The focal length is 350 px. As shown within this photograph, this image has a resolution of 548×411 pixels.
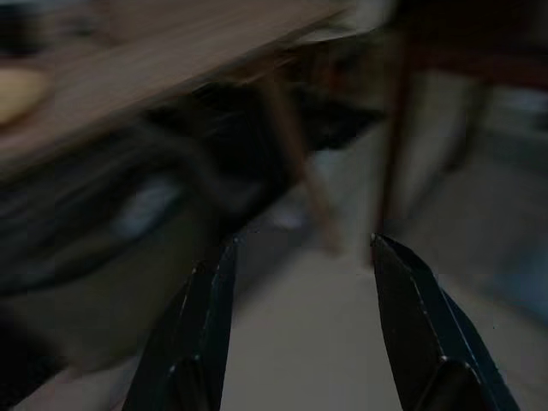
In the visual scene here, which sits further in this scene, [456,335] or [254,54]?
[254,54]

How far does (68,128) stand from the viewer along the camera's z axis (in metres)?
0.351

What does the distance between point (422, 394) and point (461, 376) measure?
0.011m

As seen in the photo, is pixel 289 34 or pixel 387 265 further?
pixel 289 34

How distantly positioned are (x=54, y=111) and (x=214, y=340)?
15.84 inches

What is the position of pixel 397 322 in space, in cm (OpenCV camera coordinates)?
(3.0, 2.9, 8.6)

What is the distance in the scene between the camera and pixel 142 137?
0.839m

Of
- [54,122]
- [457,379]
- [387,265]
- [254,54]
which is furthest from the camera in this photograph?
[254,54]

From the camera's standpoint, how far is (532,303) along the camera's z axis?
34.13 inches

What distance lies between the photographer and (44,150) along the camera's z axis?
34.4cm

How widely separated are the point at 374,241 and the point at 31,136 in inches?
14.50

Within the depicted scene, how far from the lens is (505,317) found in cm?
84.7

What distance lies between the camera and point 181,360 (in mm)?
66

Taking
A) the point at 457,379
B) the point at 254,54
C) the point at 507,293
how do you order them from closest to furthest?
the point at 457,379 < the point at 254,54 < the point at 507,293

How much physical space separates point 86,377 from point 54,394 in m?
0.074

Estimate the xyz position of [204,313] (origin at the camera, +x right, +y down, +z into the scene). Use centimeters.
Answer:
(-1.6, 2.3, 7.5)

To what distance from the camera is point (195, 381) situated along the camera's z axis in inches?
2.65

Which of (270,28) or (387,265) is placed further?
(270,28)

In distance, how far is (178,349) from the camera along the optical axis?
0.068m

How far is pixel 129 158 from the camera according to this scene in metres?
0.775

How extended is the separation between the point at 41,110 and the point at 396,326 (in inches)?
17.42

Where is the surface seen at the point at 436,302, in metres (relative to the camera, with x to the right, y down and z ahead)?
(0.035, 0.021, 0.076)
